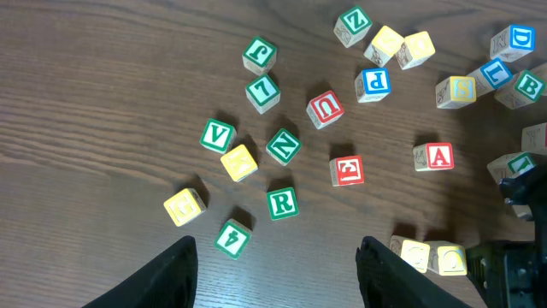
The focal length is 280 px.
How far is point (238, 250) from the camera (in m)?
0.288
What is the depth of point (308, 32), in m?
0.355
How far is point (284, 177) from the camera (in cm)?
33.0
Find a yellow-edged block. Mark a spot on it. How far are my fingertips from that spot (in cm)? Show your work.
Where the fingertips would meet: pixel (272, 252), depth ≈ 9.5 cm
Yellow-edged block: pixel (238, 162), depth ≈ 30.0 cm
Ahead = object depth - fingertip depth = 30.0 - 9.5 = 20.5 cm
Right of the fingertips ≈ -3.9 cm
Down from the fingertips ≈ -2.5 cm
Total distance = sqrt(ahead^2 + right^2 + down^2) = sqrt(20.5^2 + (-3.9)^2 + (-2.5)^2) = 21.0 cm
